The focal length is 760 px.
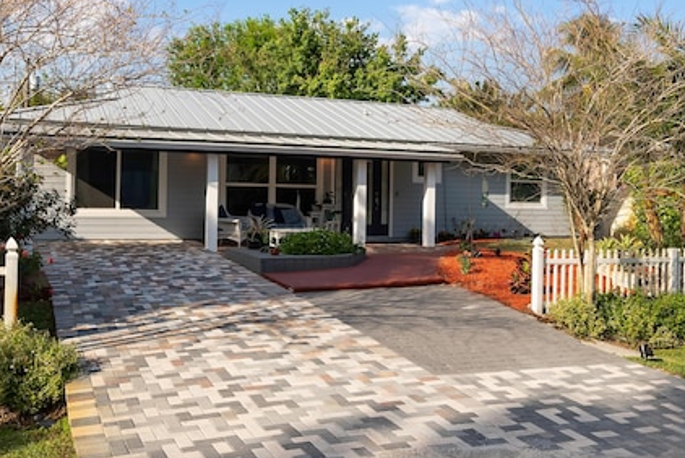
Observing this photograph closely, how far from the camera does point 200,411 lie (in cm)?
595

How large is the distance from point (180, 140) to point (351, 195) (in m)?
5.21

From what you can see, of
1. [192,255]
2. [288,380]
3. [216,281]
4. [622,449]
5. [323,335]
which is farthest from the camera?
[192,255]

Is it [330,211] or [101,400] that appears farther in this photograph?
[330,211]

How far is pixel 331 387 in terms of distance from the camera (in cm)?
675

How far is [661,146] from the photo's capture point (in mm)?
9874

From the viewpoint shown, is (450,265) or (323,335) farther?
(450,265)

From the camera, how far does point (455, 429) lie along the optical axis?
5.67 meters

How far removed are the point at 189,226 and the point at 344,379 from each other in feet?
36.5

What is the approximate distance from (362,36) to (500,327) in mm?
29997

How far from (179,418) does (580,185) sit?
5.93 m

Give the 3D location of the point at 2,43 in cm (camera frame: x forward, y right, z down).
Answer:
(622, -278, -152)

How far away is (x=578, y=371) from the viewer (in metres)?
7.71

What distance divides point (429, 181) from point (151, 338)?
1052 centimetres

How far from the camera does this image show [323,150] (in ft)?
53.3

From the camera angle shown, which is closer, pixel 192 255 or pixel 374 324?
pixel 374 324

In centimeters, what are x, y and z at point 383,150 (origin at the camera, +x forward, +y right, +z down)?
(1703, 94, -178)

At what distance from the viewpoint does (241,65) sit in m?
38.5

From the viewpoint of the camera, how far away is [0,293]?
959 centimetres

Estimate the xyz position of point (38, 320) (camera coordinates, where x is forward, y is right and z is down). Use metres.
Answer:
(9.01, -3.56, 1.07)

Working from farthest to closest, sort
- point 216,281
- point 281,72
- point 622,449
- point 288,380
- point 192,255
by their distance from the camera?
point 281,72 → point 192,255 → point 216,281 → point 288,380 → point 622,449

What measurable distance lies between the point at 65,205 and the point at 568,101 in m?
9.35

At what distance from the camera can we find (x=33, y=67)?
21.2 ft
